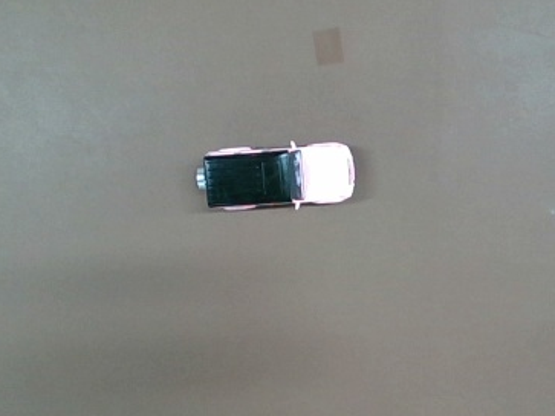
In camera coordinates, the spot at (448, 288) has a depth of 52 centimetres.
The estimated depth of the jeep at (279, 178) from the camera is 50 centimetres.
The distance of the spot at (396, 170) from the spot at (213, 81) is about 18 centimetres.
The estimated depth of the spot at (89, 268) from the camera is 57 centimetres.
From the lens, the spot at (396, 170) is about 52 centimetres away.
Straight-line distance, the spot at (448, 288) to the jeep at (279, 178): 18 centimetres.
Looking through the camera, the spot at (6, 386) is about 59 centimetres away.
